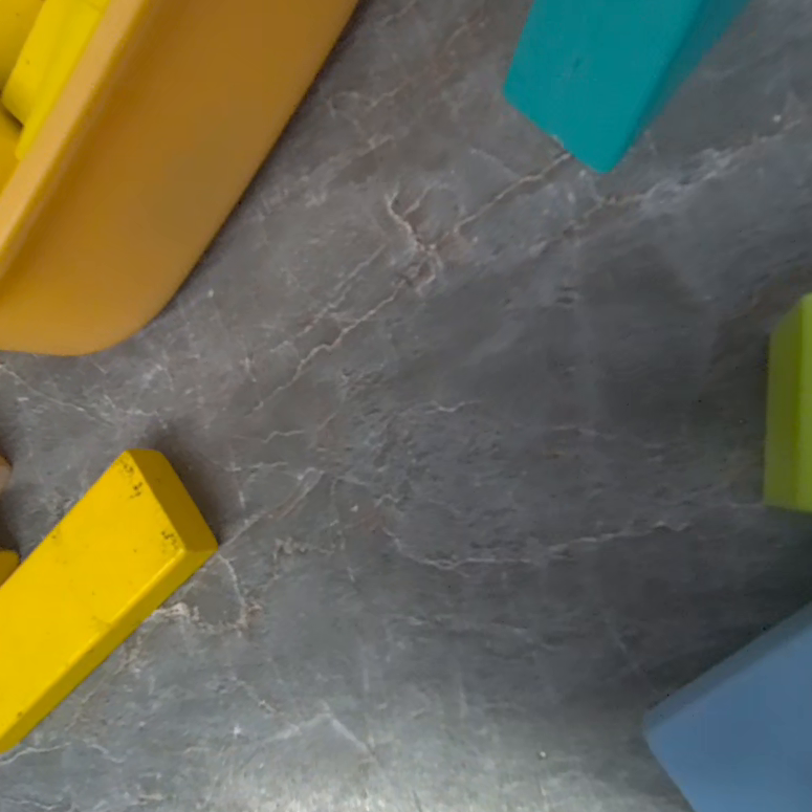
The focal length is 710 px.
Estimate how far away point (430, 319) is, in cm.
15.6
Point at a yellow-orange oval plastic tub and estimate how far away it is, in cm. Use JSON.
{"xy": [235, 4], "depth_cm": 12.4}
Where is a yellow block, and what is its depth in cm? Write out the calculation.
Position in the image: (130, 542)
Opposite edges: (24, 563), (110, 652)
Size in pixels = √((110 - 24)² + (652 - 563)²) = 124 px
True size ≈ 3.2 cm
Distance = focal length × true size / size in pixels = 710 × 3.2 / 124 = 18.3 cm
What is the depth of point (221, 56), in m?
0.129
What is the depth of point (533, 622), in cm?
14.7
